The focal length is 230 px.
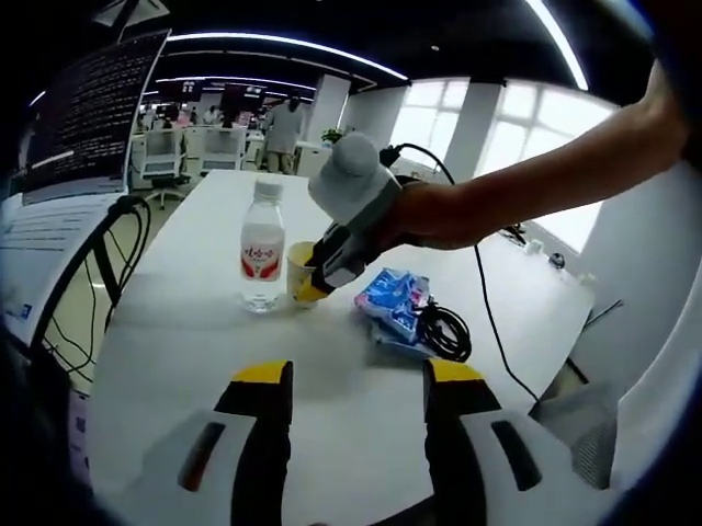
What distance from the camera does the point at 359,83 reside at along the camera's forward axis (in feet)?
16.306

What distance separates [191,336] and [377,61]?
5.220m

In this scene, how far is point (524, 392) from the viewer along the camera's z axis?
0.892 feet

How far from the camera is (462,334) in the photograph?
36.1 centimetres

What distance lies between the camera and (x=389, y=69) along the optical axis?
3549mm

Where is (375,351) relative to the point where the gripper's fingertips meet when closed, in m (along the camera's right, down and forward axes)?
(0.027, 0.073, 0.177)

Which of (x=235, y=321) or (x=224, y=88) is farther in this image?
(x=224, y=88)

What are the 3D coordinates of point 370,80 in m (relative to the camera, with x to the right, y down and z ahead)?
(0.292, -4.408, 4.399)

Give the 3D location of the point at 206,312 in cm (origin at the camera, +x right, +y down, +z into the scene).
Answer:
(-20.8, 7.1, 26.4)

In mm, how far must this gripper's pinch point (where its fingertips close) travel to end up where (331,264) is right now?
127

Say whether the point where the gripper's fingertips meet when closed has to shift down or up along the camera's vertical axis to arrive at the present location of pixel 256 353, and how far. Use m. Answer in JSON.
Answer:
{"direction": "down", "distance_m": 0.061}

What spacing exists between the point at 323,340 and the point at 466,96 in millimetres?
4001

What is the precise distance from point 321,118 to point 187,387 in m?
6.437

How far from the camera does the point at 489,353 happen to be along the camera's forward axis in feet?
1.135

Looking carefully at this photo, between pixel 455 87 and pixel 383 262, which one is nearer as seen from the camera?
pixel 383 262

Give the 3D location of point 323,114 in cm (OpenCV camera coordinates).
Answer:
(-92.8, -386.4, 519.1)

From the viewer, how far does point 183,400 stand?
156mm

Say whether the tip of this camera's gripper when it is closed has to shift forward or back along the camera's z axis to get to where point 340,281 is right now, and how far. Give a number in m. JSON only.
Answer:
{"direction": "forward", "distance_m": 0.121}

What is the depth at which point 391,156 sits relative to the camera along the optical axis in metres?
0.201

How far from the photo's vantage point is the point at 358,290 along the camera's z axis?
1.338ft

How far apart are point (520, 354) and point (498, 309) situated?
0.148 m

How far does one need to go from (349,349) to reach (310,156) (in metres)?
3.277

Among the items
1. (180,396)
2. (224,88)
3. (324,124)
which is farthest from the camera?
(324,124)

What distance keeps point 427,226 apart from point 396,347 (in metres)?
0.166

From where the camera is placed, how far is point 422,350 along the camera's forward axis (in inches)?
12.17

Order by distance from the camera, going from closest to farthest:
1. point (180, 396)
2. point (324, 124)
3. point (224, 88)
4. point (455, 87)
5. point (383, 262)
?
point (180, 396)
point (383, 262)
point (224, 88)
point (455, 87)
point (324, 124)
